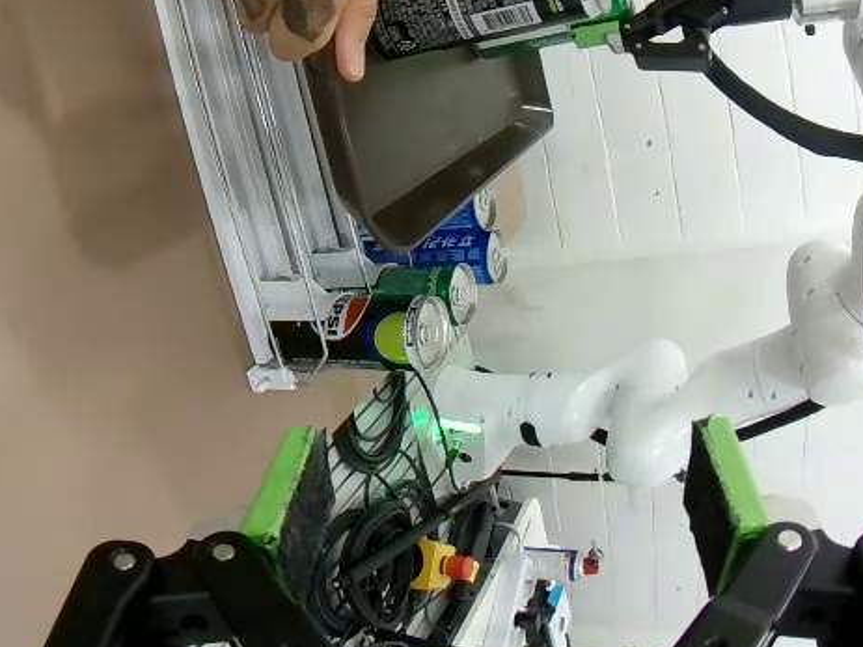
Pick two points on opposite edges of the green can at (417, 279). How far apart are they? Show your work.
True size ≈ 7.8 cm
Opposite edges: (385, 268), (475, 299)
Apparent size = √((475 − 385)² + (299 − 268)²) = 95 px
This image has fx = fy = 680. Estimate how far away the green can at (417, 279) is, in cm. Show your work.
Depth = focal length × true size / apparent size = 680 × 7.8 / 95 = 55.8 cm
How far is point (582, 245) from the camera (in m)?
2.025
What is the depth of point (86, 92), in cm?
40.0
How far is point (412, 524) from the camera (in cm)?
93.3
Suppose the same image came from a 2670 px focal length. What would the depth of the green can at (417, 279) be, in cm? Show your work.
Depth = focal length × true size / apparent size = 2670 × 7.8 / 95 = 219.2 cm
